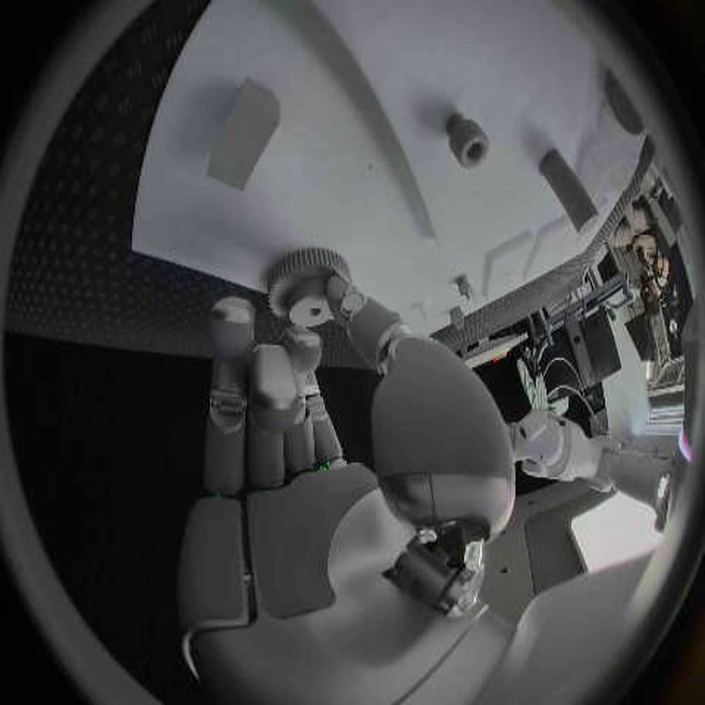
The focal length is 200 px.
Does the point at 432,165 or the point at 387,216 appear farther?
the point at 387,216

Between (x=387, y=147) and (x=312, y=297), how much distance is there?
79 mm

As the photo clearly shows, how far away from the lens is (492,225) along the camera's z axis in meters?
0.118

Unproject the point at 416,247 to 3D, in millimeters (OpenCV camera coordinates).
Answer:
(51, -61, 133)

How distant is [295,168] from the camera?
68mm

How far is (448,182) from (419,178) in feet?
0.058

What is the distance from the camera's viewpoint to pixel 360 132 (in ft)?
0.200

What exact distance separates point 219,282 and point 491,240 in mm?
217

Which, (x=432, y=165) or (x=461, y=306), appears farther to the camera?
(x=461, y=306)

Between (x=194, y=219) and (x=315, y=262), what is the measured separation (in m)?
0.069

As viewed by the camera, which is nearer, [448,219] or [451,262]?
[448,219]

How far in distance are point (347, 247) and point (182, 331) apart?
154 millimetres

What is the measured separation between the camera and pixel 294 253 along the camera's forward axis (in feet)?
0.364

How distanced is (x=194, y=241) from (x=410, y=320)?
245mm

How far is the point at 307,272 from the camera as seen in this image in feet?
0.377

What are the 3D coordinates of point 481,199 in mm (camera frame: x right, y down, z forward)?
(78, -71, 86)

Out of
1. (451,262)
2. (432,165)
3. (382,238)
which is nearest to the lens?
(432,165)

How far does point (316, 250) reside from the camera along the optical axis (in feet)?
0.373

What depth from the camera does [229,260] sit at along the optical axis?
3.90 inches

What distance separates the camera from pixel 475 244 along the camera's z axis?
0.137 m

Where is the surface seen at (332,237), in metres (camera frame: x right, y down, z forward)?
(-0.008, -0.054, 0.109)

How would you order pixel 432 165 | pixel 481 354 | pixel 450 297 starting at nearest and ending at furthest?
pixel 432 165
pixel 450 297
pixel 481 354

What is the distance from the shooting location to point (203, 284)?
0.360ft
